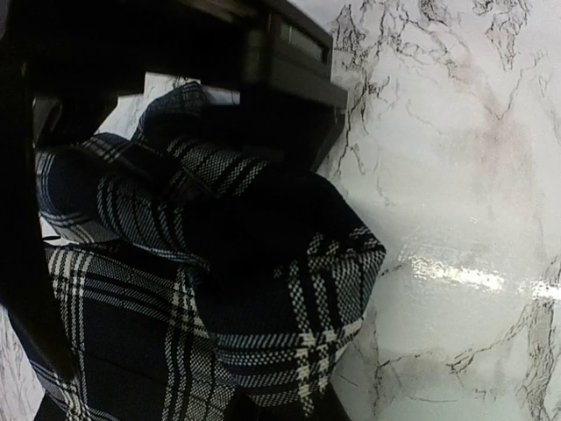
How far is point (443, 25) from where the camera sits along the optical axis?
126 mm

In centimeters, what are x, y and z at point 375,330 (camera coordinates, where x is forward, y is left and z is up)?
(12.0, -4.0, -5.0)

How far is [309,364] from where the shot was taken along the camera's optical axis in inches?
3.16

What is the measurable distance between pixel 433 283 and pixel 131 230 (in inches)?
5.04

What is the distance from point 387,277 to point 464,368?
0.057 m

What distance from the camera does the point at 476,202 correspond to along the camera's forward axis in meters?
0.113

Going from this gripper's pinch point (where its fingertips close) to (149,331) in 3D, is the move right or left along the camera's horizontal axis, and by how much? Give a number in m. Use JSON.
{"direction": "left", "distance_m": 0.070}

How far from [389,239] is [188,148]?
0.097 metres

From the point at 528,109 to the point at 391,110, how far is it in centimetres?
7.4

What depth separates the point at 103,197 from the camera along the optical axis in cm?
10.6

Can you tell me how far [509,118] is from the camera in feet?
0.361

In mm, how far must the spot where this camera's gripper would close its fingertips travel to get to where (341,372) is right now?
43

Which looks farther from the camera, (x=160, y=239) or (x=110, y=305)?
(x=110, y=305)

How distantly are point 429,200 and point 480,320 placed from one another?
0.059 metres

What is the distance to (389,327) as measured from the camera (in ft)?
0.389

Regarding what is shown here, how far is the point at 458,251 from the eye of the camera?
0.371ft

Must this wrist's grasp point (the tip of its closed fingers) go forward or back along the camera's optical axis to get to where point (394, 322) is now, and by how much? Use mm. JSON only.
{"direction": "forward", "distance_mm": 25}

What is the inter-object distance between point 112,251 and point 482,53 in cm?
22.5

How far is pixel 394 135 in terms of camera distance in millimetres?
129

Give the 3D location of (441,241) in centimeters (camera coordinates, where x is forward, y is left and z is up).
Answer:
(11.6, -6.7, -1.1)

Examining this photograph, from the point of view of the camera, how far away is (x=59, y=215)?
0.387 ft

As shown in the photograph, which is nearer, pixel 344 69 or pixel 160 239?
pixel 160 239

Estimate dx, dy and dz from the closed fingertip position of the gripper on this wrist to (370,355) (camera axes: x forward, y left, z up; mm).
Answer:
(26, -37, -9)

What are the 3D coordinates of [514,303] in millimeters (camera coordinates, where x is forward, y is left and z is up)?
(100, -101, -38)

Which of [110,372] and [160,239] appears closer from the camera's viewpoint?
[160,239]
